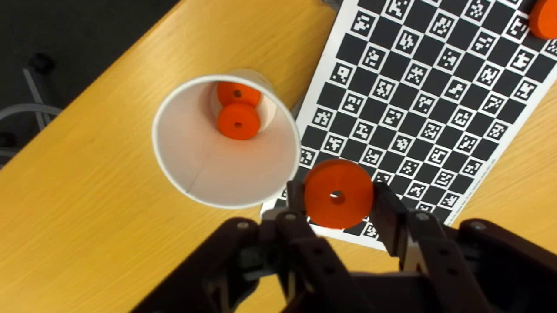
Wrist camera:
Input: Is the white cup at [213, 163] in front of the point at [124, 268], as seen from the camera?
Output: Yes
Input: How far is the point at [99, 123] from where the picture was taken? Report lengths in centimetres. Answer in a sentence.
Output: Along the camera's viewing axis, the point at [99, 123] is 30.3 centimetres out.
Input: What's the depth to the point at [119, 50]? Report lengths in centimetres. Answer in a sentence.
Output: The point at [119, 50] lies at roughly 122.8 centimetres from the camera.
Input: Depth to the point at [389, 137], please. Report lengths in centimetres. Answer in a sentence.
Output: The estimated depth of the point at [389, 137] from the camera is 29.0 centimetres.
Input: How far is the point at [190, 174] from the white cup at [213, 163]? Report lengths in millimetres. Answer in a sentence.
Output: The direct distance between the point at [190, 174] and the white cup at [213, 163] works out to 28 millimetres.
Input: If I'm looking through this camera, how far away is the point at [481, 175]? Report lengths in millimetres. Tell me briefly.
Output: The point at [481, 175] is at a depth of 315 millimetres.
